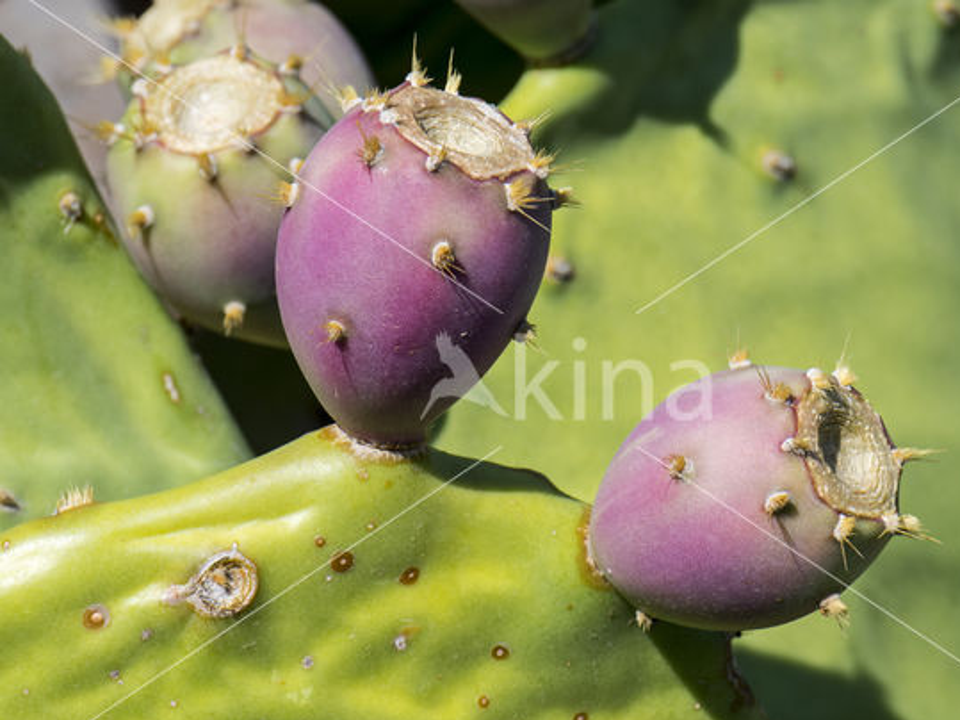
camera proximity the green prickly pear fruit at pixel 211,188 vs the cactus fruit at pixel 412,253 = The cactus fruit
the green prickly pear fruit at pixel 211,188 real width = 39 millimetres
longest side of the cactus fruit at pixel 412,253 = 63 millimetres
